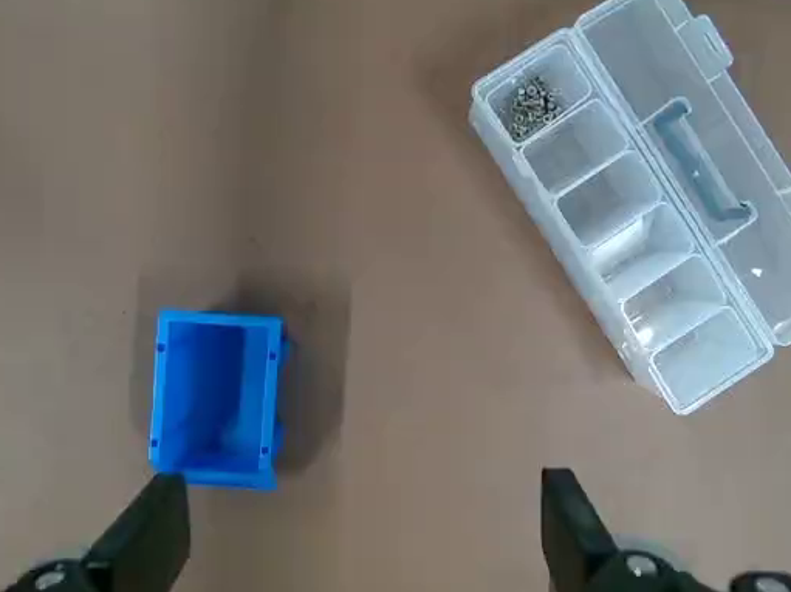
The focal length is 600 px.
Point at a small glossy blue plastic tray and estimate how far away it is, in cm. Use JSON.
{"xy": [220, 360], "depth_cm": 62.0}
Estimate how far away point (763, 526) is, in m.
0.633
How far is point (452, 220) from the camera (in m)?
0.627
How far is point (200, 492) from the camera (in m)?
0.627
